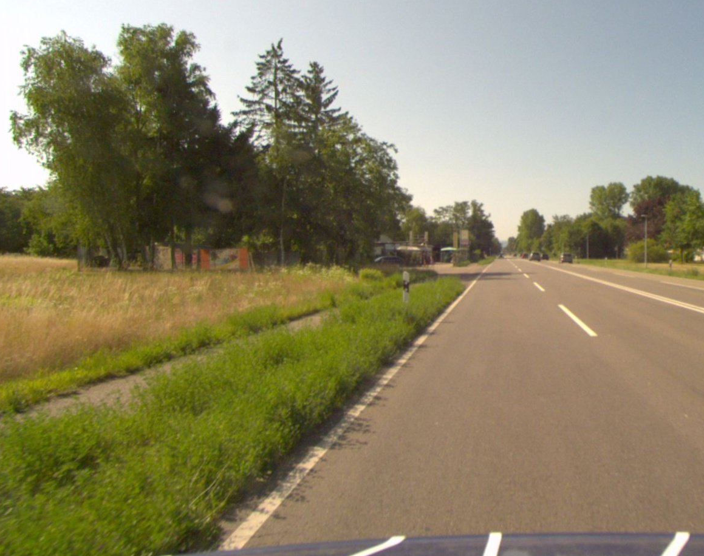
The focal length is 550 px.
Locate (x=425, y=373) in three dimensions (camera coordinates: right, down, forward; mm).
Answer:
(1107, 1339, 7799)

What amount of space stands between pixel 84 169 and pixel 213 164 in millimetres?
7619

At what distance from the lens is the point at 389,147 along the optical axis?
44.6 meters

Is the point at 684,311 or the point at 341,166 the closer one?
the point at 684,311

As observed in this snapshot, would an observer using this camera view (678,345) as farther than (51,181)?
No

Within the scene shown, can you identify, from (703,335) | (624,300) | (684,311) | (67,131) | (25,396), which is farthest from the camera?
(67,131)

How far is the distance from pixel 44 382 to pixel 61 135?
119 feet

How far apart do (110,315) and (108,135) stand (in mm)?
32348

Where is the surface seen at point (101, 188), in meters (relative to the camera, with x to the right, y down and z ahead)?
(-16.54, -6.37, 44.67)

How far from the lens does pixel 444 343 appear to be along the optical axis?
10.2m

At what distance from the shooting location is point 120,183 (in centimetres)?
4507

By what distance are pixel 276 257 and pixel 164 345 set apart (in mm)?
29515

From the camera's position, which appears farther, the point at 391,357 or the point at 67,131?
the point at 67,131

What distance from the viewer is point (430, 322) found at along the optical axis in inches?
500

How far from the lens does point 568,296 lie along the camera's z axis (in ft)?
60.4

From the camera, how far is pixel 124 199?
4166 centimetres

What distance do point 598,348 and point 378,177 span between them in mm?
31447

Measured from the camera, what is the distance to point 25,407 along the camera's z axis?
24.5 feet

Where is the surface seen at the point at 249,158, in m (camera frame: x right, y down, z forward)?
(-6.66, -8.63, 42.90)

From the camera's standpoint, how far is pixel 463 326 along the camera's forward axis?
1225cm

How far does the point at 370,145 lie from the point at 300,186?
7075 millimetres

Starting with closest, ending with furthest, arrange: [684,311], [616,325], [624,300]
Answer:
[616,325] < [684,311] < [624,300]

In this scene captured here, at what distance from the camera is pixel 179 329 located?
12.7 metres
